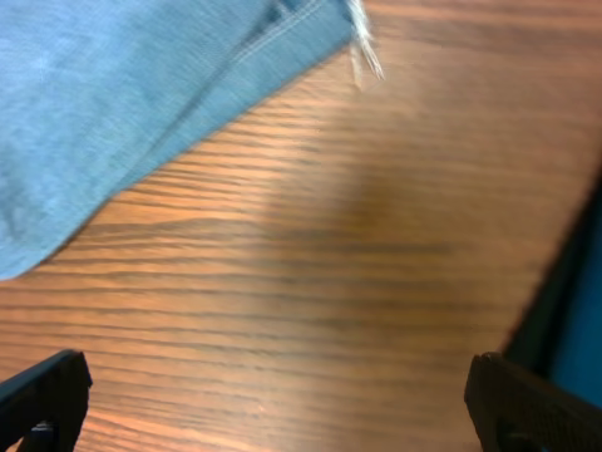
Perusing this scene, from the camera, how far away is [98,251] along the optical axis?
0.205m

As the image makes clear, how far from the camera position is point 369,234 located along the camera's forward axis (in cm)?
18.5

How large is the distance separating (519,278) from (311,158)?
10.4 cm

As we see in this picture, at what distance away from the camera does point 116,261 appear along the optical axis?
0.671ft

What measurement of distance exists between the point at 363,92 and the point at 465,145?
0.158 ft

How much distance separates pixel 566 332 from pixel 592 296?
0.018 m

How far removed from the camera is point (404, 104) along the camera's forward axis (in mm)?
172

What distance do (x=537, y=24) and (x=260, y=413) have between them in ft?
0.701

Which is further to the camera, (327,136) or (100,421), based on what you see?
(100,421)

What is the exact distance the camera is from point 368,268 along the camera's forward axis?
0.188 m

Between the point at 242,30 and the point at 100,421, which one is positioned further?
the point at 100,421

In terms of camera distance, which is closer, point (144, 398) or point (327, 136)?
point (327, 136)

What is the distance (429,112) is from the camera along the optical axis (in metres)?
0.172

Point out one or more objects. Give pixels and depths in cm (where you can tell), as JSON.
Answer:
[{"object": "jeans", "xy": [69, 113], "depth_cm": 19.2}, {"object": "loose white thread", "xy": [363, 49]}]

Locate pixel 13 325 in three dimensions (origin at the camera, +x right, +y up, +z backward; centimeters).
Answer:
(-16.4, -5.7, -22.1)

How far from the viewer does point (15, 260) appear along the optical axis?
21.2 cm

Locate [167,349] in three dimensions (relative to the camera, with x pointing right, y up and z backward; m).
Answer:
(-0.070, -0.065, -0.210)

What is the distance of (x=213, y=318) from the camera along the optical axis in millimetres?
203
